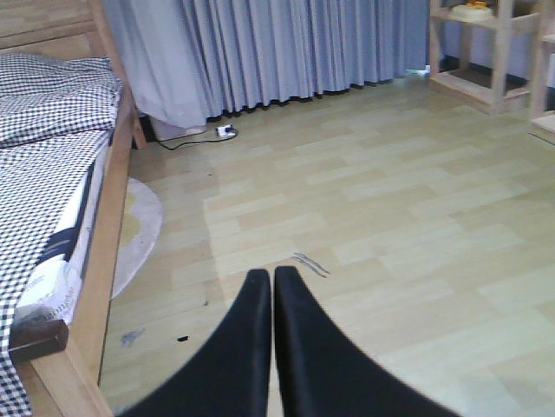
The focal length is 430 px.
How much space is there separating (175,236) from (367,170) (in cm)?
96.2

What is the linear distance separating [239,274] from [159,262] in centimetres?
34.6

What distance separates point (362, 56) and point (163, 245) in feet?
6.64

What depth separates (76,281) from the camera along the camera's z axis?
38.00 inches

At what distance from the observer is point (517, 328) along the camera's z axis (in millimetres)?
1207

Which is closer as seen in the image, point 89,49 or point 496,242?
point 496,242

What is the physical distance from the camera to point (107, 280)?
1.20 metres

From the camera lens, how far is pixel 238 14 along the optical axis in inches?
107.56

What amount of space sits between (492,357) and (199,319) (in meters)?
0.85

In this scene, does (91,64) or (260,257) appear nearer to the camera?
(260,257)

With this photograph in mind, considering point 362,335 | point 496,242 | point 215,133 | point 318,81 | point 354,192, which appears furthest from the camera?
point 318,81

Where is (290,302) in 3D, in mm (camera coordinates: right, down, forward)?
(5, 25, 95)

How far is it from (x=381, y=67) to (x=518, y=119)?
107.0 centimetres

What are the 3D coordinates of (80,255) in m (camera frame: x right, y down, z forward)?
(-0.448, 0.155, 1.032)

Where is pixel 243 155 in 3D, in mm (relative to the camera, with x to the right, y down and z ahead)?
(-142, -199, 2456)

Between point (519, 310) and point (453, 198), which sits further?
point (453, 198)

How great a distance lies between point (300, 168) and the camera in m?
2.21

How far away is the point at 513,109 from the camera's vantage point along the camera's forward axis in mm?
2443

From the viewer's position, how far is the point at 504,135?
2.21m

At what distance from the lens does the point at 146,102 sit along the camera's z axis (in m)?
2.65

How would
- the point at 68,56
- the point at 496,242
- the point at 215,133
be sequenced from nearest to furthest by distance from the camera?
the point at 496,242, the point at 68,56, the point at 215,133

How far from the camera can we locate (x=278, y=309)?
9.7cm
